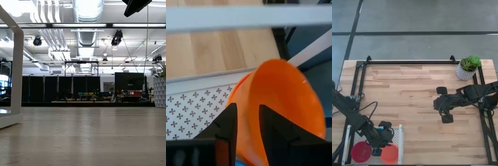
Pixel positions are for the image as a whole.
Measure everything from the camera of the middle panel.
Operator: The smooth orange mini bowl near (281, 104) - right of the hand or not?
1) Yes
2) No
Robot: 1
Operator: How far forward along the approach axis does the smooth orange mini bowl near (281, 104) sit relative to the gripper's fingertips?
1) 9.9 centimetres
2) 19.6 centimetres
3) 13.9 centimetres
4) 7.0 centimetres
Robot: 4
